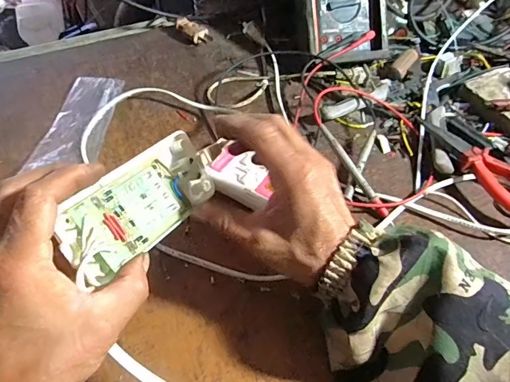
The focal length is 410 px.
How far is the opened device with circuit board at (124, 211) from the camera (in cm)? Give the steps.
Opposite edges: (62, 257), (204, 165)
Actual size ≈ 12.2 cm
Size in pixels = sqrt((204 - 62)^2 + (257 - 165)^2) = 169 px
Depth = focal length * actual size / size in pixels = 410 * 12.2 / 169 = 29.6 cm
